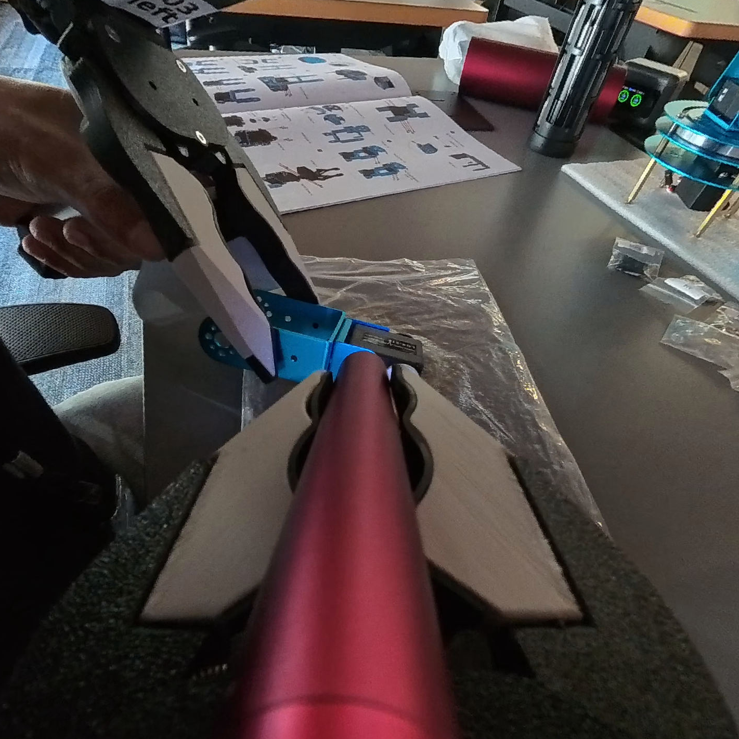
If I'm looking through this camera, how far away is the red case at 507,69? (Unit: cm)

59.6 cm

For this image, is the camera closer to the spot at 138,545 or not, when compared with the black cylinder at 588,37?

yes

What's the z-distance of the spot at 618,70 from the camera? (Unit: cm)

57.3 cm

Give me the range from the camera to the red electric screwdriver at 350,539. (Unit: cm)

5.7 cm

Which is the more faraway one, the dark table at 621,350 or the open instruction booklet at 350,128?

the open instruction booklet

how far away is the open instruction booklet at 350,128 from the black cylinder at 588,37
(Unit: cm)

24.4 cm

